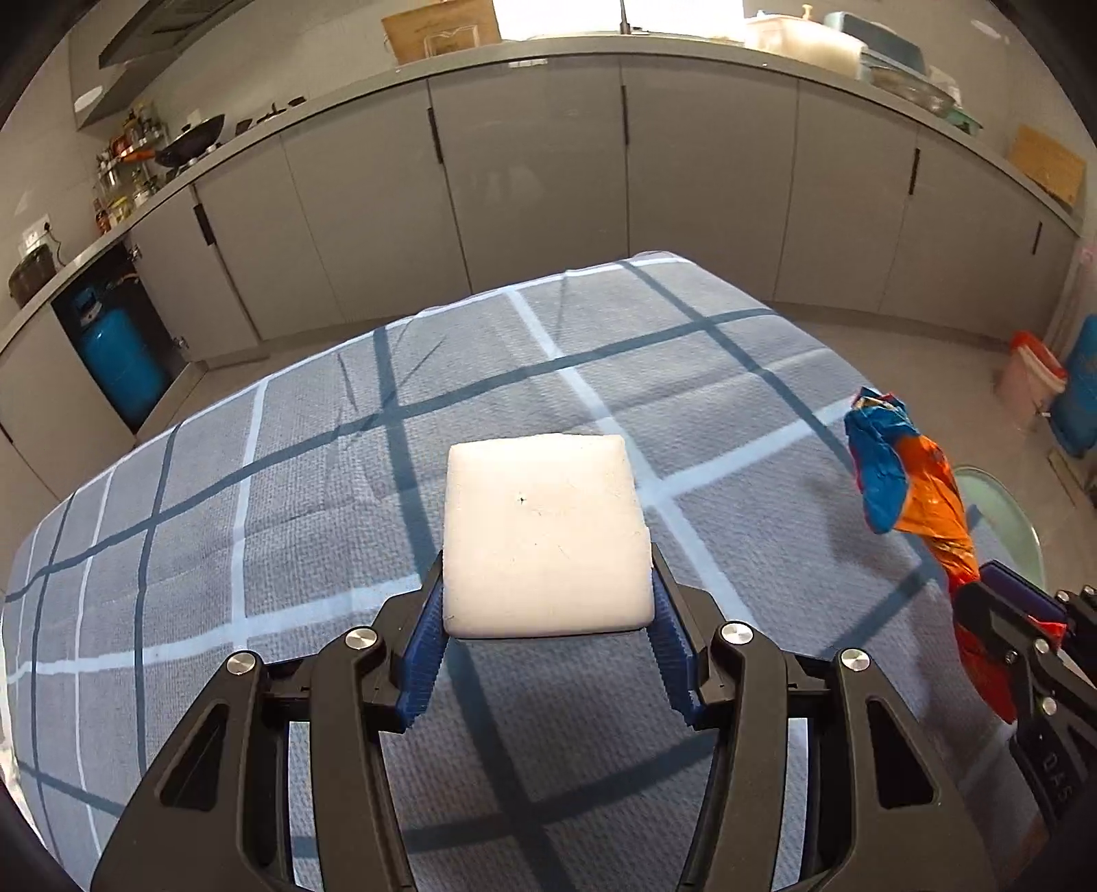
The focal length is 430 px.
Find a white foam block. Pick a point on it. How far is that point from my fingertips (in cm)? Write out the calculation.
Where the fingertips would meet: pixel (542, 561), depth ≈ 13.1 cm
White foam block: pixel (546, 540), depth ≈ 10.6 cm
Forward = object depth - fingertip depth = 10.6 - 13.1 = -2.5 cm
Right of the fingertips ≈ 0.1 cm
Down from the fingertips ≈ -1.2 cm
Straight-line distance = √(forward² + right² + down²) = √((-2.5)² + 0.1² + (-1.2)²) = 2.8 cm
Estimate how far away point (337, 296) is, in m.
1.10
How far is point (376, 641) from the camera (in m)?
0.07
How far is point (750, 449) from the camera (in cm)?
19.5
